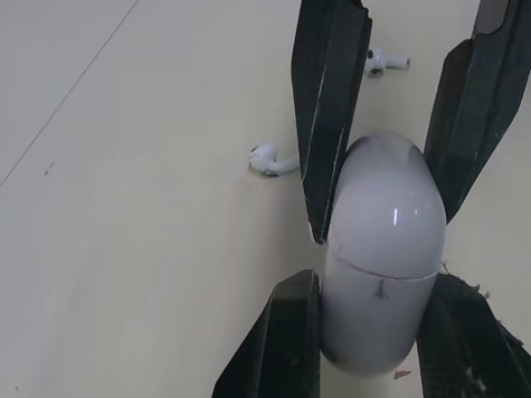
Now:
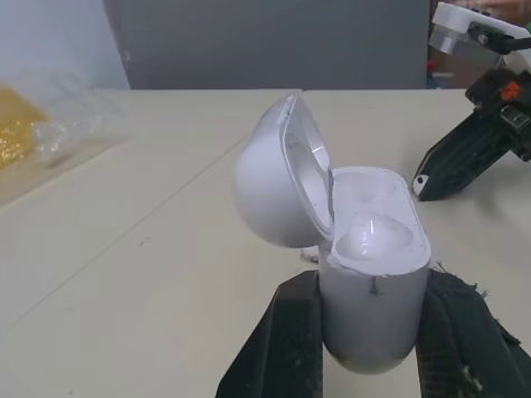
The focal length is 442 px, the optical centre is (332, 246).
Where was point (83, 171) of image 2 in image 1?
out of view
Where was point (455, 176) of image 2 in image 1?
moved
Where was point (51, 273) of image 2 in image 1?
out of view
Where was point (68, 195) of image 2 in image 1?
out of view
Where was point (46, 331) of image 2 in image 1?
out of view
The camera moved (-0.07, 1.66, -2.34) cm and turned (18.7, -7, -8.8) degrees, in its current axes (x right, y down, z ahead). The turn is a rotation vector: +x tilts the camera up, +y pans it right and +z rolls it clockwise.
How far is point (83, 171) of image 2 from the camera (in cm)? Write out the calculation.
In image 1: out of view, so can't triangulate
Estimated depth ≈ 43.6 cm
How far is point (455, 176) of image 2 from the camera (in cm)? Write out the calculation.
In image 1: it moved, so can't triangulate
Estimated depth ≈ 30.5 cm
